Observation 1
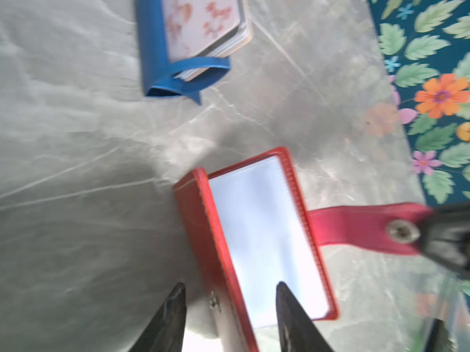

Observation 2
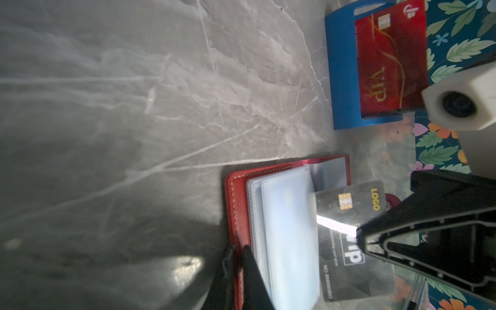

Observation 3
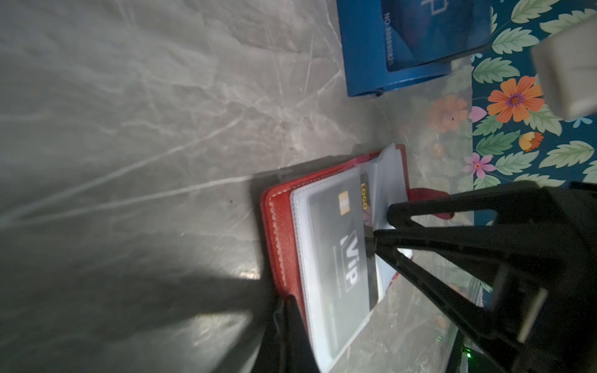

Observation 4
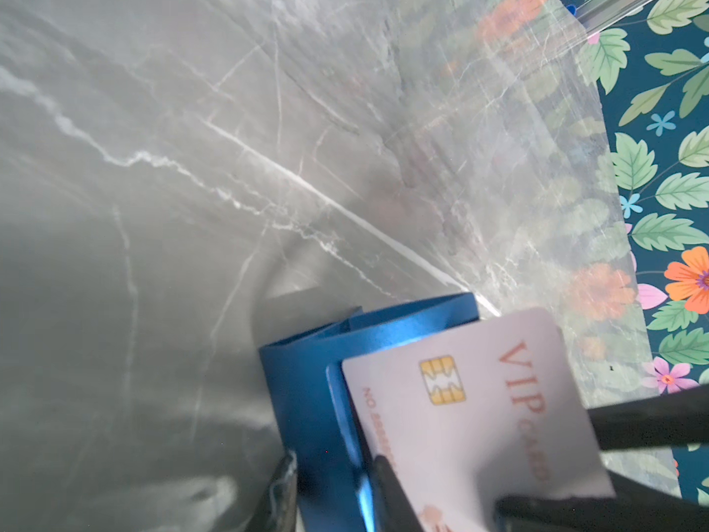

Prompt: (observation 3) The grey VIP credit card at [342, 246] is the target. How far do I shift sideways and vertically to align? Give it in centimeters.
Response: right by 2.9, then up by 0.8

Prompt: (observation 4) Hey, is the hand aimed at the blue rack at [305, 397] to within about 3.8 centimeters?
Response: yes

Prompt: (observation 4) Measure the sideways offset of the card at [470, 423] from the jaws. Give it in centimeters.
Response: right by 2.9

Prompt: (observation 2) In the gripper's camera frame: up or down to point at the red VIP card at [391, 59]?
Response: up

